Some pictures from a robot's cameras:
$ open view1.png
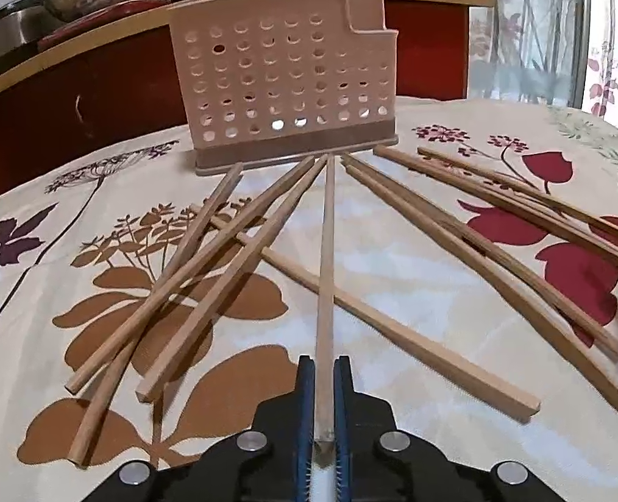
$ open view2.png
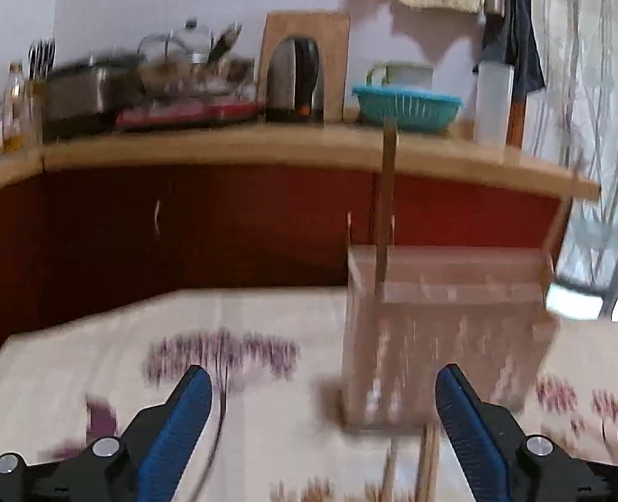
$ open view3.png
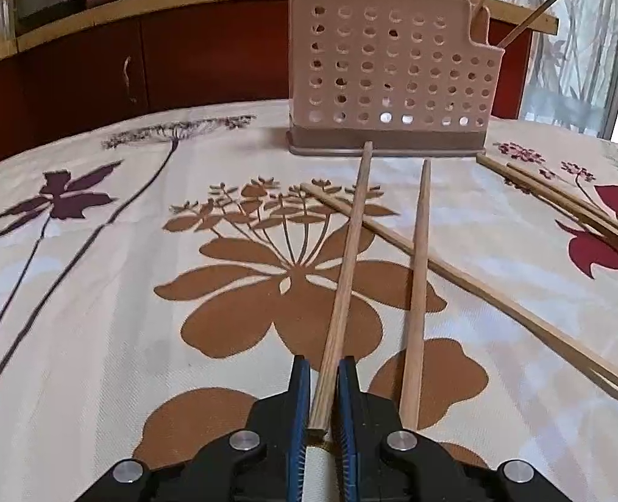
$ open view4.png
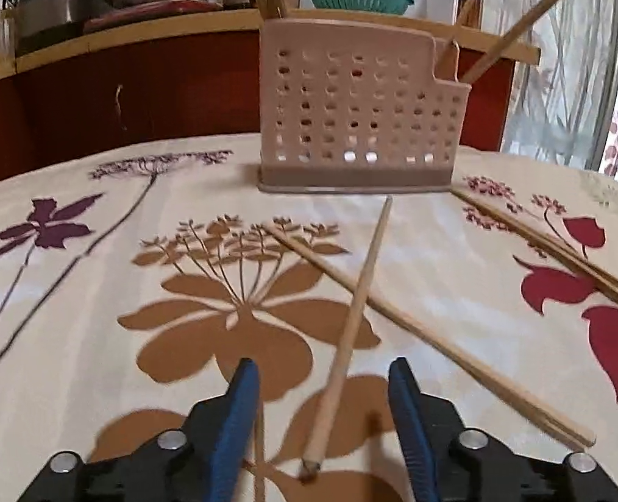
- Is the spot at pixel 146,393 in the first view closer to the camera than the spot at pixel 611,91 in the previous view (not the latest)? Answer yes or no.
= yes
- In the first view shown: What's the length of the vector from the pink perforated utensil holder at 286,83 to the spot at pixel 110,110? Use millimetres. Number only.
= 559
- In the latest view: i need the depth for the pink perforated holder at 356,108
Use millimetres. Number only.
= 286
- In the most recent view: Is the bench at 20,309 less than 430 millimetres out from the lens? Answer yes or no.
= yes
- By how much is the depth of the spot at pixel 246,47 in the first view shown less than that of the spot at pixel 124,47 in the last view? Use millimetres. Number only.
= 352
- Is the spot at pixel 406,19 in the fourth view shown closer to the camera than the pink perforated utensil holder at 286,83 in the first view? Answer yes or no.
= no
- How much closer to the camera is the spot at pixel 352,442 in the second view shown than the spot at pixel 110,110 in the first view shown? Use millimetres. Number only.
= 368
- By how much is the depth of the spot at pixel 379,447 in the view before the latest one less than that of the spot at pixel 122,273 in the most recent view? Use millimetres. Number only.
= 138
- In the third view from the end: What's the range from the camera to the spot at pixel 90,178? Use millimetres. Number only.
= 677
